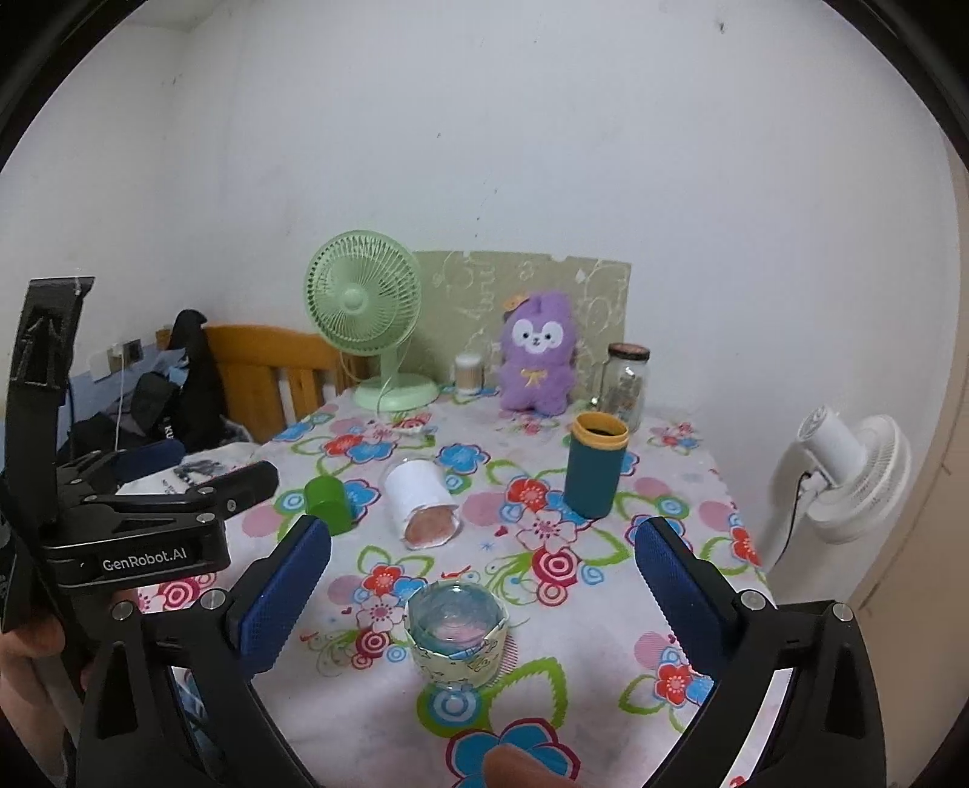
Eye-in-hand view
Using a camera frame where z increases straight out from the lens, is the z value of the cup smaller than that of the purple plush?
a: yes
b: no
a
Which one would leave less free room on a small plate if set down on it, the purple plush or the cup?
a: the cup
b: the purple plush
b
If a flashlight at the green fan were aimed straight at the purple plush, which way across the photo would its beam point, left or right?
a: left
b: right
b
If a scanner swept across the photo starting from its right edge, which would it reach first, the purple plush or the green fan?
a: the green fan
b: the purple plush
b
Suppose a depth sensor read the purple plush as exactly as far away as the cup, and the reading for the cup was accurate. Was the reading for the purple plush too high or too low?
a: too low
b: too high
a
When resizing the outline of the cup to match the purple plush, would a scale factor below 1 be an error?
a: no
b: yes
b
